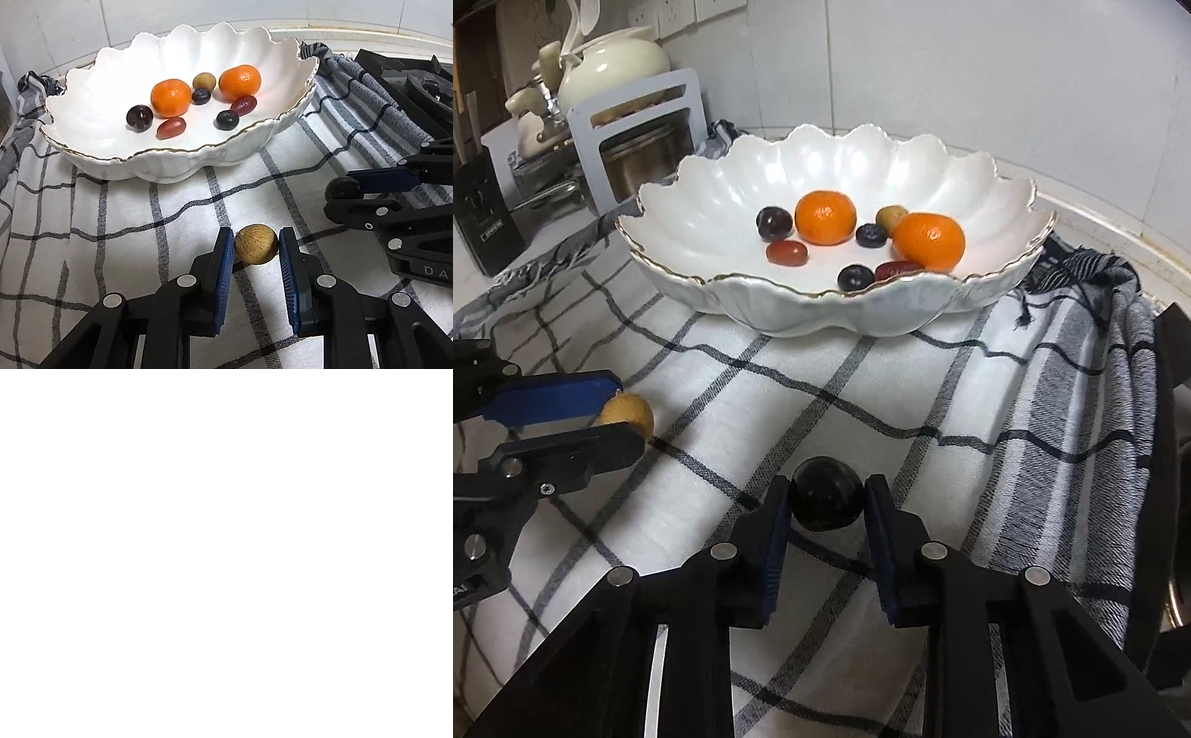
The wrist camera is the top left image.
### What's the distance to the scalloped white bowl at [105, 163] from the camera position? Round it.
The scalloped white bowl at [105, 163] is at a depth of 0.15 metres.

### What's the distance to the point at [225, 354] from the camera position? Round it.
The point at [225, 354] is at a depth of 0.12 metres.

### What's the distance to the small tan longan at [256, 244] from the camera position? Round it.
The small tan longan at [256, 244] is at a depth of 0.12 metres.

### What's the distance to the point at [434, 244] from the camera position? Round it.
The point at [434, 244] is at a depth of 0.08 metres.

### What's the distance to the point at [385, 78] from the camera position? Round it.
The point at [385, 78] is at a depth of 0.26 metres.

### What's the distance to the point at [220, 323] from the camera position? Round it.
The point at [220, 323] is at a depth of 0.07 metres.

